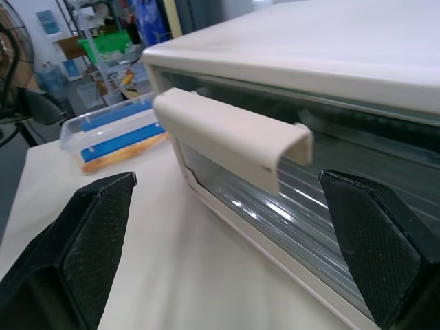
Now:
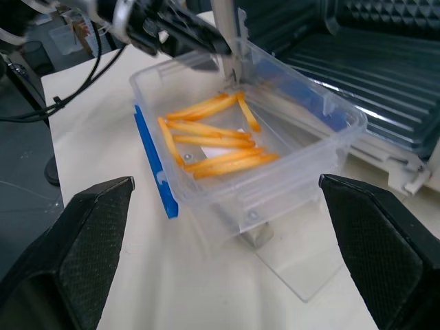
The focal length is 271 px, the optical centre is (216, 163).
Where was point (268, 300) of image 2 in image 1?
out of view
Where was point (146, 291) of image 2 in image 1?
out of view
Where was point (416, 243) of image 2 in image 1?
on the gripper
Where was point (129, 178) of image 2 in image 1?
on the gripper
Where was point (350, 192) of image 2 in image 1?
on the gripper
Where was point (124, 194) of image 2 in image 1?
on the gripper
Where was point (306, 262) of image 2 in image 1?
out of view
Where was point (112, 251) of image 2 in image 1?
on the gripper
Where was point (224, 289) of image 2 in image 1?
out of view
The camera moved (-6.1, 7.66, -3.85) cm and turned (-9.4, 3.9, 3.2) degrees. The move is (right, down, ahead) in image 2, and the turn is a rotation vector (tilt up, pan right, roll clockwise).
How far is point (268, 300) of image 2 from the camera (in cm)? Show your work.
In image 1: out of view, so can't triangulate
Estimated depth ≈ 20.6 cm
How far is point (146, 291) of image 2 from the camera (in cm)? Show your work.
In image 1: out of view, so can't triangulate
Estimated depth ≈ 21.9 cm
